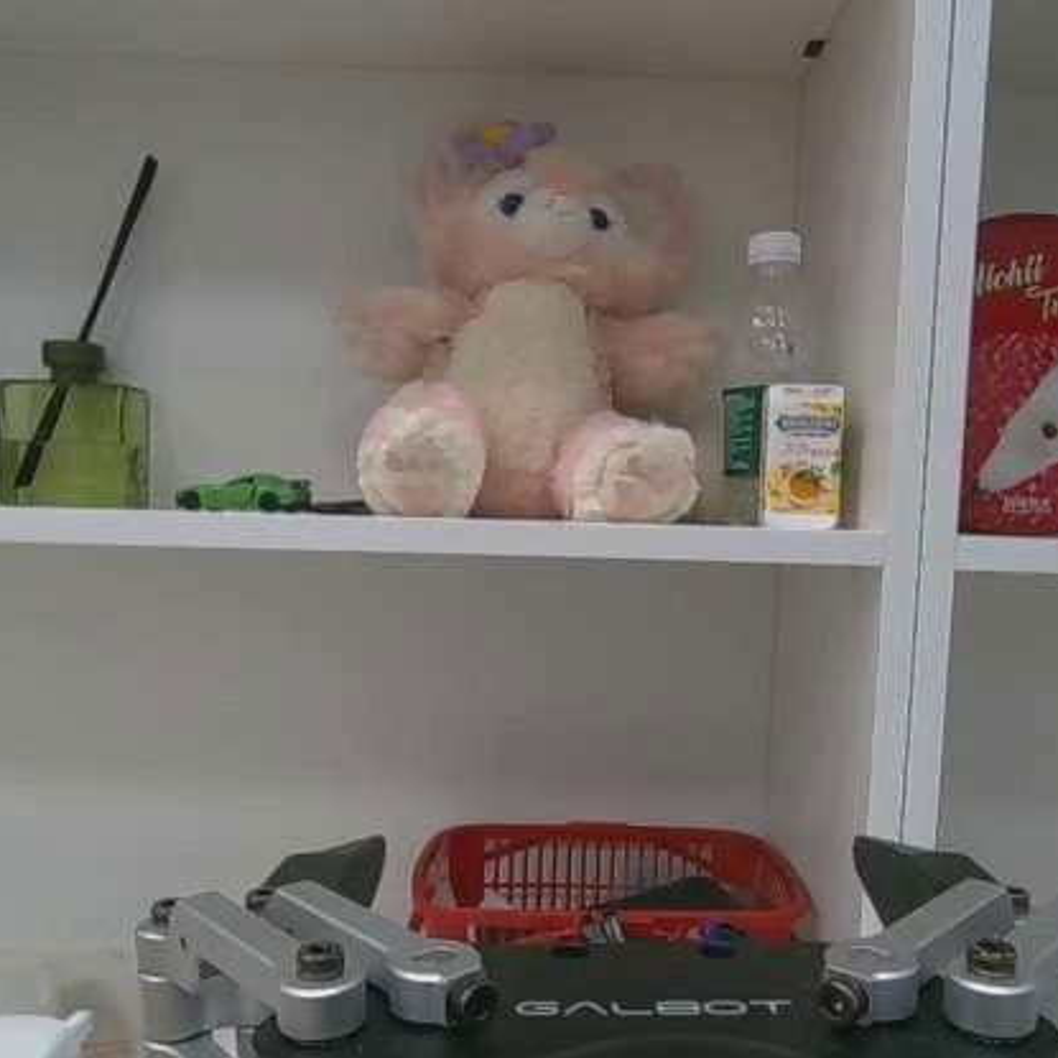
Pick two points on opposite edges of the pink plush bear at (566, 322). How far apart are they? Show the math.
Real size: about 22.6 cm
Edge pixels: (345, 316), (702, 326)
Apparent size = sqrt((702 - 345)^2 + (326 - 316)^2) = 357 px
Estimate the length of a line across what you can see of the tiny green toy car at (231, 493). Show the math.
Real size: about 7.7 cm
Edge pixels: (177, 493), (309, 493)
Apparent size = 309 - 177 = 132 px
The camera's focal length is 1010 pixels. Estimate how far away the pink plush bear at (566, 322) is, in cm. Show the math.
Distance = focal length * real size / apparent size = 1010 * 22.6 / 357 = 63.9 cm
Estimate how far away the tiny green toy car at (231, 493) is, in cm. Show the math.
Distance = focal length * real size / apparent size = 1010 * 7.7 / 132 = 58.9 cm
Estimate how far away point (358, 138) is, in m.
0.716
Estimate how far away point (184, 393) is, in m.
0.736
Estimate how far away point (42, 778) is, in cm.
76.2
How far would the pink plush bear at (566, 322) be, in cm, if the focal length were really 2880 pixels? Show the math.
Distance = focal length * real size / apparent size = 2880 * 22.6 / 357 = 182.3 cm
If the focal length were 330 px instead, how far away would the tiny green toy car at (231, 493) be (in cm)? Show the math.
Distance = focal length * real size / apparent size = 330 * 7.7 / 132 = 19.2 cm
